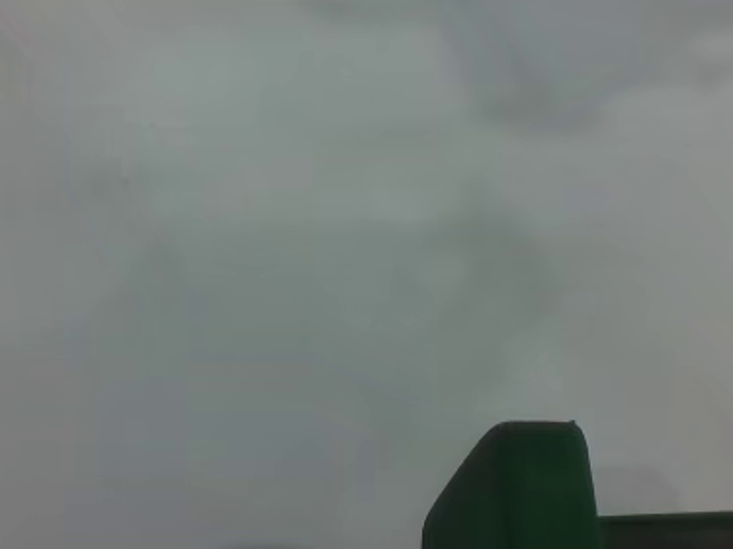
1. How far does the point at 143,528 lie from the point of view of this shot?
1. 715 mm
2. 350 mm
2
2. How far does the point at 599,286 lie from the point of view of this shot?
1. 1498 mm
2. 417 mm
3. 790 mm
2
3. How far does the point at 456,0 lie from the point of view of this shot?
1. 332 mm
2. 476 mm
2
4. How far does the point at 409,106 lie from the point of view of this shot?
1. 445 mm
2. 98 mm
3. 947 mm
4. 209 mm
1
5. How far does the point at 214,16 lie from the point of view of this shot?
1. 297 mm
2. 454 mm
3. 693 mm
2
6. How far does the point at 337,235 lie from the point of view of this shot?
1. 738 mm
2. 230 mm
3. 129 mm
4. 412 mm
4
